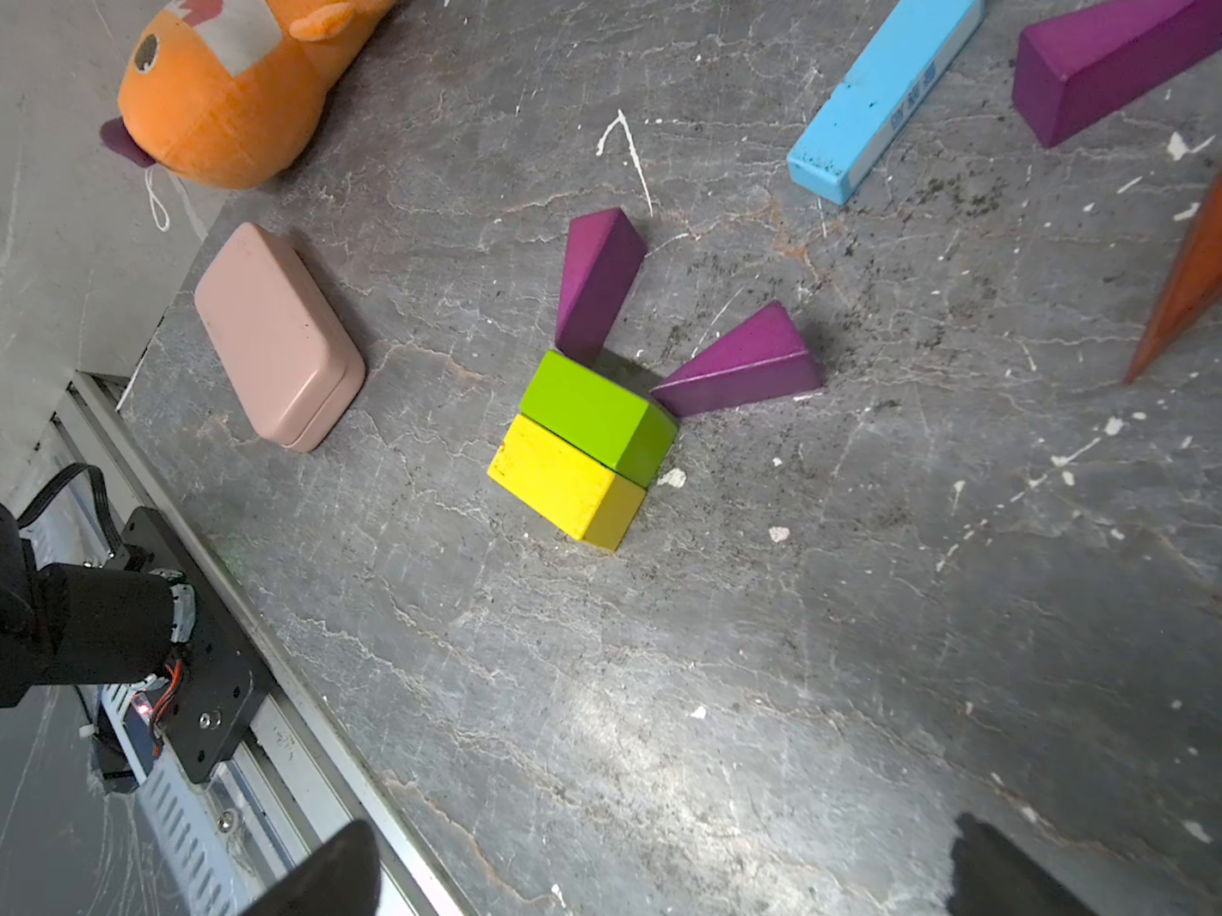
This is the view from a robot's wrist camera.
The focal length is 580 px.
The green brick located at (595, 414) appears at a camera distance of 24 cm.
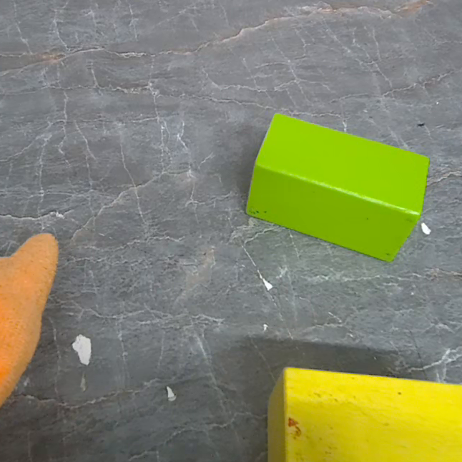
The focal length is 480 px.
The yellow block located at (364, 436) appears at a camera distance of 12 cm.
